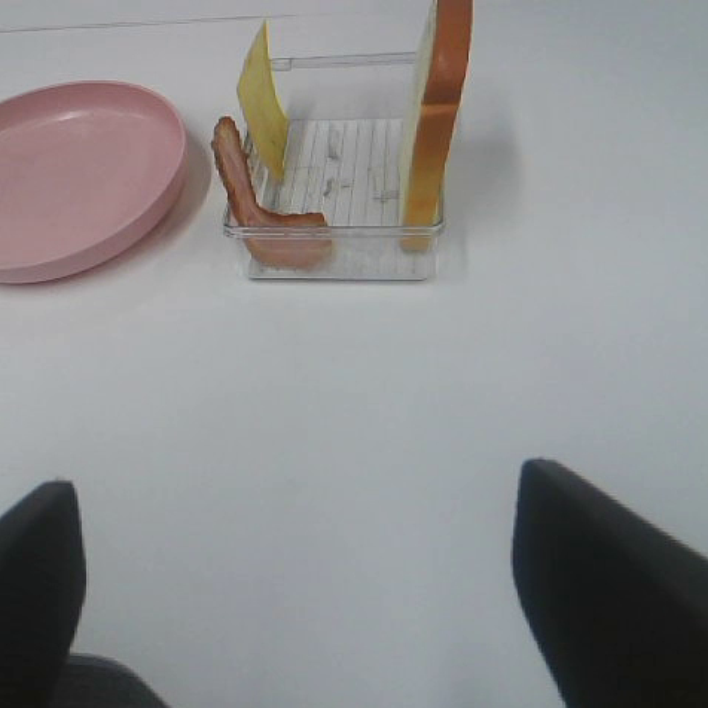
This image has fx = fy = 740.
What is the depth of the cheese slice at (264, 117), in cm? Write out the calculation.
True size ≈ 9.2 cm
Endpoints: (249, 48), (279, 182)
Size in the image = √((279 − 249)² + (182 − 48)²) = 137 px
Depth = focal length × true size ÷ size in the image = 740 × 9.2 ÷ 137 = 49.7 cm
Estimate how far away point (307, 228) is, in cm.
44.6
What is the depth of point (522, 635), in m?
0.324
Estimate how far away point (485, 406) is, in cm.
40.2
